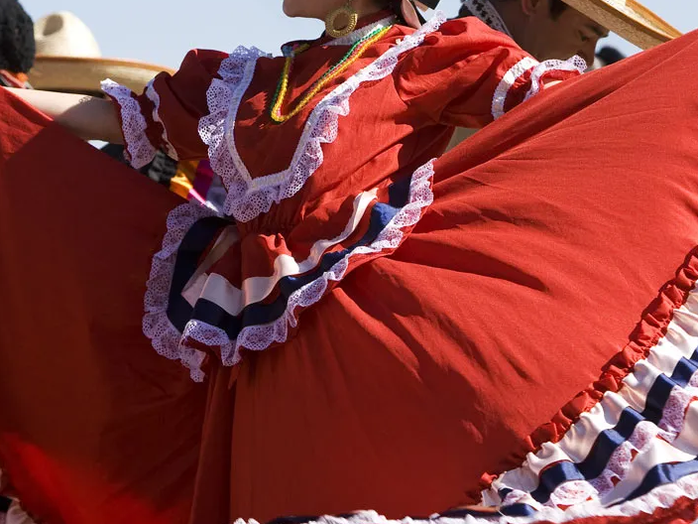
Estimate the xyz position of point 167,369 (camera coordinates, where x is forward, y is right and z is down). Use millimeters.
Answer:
(6246, -381, 226)

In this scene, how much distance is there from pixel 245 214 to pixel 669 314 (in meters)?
1.07

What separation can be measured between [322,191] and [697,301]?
90 centimetres

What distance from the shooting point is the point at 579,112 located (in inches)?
235

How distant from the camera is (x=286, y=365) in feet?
18.6

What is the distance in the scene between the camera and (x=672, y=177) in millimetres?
5712

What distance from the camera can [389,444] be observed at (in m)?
5.32

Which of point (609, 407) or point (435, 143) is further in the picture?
point (435, 143)

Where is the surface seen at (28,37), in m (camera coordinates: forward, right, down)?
(9.06, -0.98, -0.68)

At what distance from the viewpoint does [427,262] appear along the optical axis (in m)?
5.69

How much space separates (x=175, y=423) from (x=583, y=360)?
48.0 inches

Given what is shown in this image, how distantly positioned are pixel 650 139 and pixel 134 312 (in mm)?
1223

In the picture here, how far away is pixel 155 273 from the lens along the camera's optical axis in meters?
6.29

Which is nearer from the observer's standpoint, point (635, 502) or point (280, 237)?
point (635, 502)

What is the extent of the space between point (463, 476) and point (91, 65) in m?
4.99

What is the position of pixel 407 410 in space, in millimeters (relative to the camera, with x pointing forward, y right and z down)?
(5329, 106, 265)

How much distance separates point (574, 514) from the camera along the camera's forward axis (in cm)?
481

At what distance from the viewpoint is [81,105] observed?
6716mm

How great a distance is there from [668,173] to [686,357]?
0.48m

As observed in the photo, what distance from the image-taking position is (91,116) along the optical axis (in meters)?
6.69

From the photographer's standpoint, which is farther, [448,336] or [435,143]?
[435,143]
